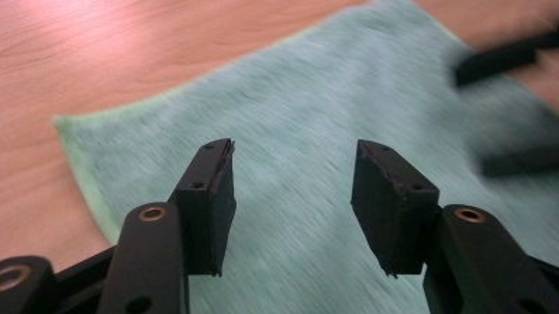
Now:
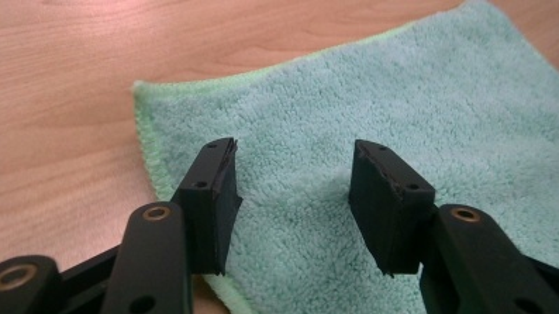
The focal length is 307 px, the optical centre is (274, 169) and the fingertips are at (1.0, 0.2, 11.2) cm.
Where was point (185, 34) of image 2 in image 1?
[111, 63]
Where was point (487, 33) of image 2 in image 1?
[392, 19]
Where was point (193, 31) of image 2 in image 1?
[118, 59]
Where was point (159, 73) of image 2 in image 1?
[89, 98]
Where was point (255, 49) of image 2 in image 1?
[172, 66]
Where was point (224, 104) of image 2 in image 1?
[145, 119]
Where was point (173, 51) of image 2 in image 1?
[101, 78]
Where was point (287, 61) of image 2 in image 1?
[202, 72]
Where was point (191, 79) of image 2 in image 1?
[116, 100]
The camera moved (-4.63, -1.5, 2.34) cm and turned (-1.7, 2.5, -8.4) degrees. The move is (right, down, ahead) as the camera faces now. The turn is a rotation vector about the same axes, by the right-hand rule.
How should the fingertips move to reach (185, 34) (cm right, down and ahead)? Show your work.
Same point in image 1: (111, 63)
Lens distortion: small
Without the rotation = (111, 63) rotated by (1.7, -2.5, 8.4) degrees = (110, 25)
Parallax in x = 110 − 185 = -75 px
Pixels from centre = 110 − 274 = -164 px
Depth = (focal length × move right − pixels from centre × move ahead) ÷ parallax = (307 × (-4.63) − (-164) × 2.34) ÷ (-75) = (-1421.41 − (-383.76)) ÷ (-75) = -1037.65 ÷ (-75) = 13.8 cm
Right of the camera = (x − centre x) × depth ÷ focal length = (185 − 274) × 13.8 ÷ 307 = -4.0 cm
Down from the camera = (y − centre y) × depth ÷ focal length = (34 − 169) × 13.8 ÷ 307 = -6.1 cm
From the fingertips = (right, down, depth) − fingertips = (-4.0, -6.1, 13.8) − (1.0, 0.2, 11.2) = (-5.0, -6.3, 2.6) cm
Between the fingers? no
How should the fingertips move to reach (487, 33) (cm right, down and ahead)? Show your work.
Same point in image 1: (392, 19)
Lens distortion: small
Without the rotation = (392, 19) rotated by (1.7, -2.5, 8.4) degrees = (400, 28)
Parallax in x = 400 − 487 = -87 px
Pixels from centre = 400 − 274 = 126 px
Depth = (focal length × move right − pixels from centre × move ahead) ÷ parallax = (307 × (-4.63) − 126 × 2.34) ÷ (-87) = (-1421.41 − 294.84) ÷ (-87) = -1716.25 ÷ (-87) = 19.7 cm
Right of the camera ≈ 13.8 cm
Down from the camera ≈ -8.9 cm
From the fingertips = (right, down, depth) − fingertips = (13.8, -8.9, 19.7) − (1.0, 0.2, 11.2) = (12.8, -9.1, 8.5) cm
Between the fingers? no
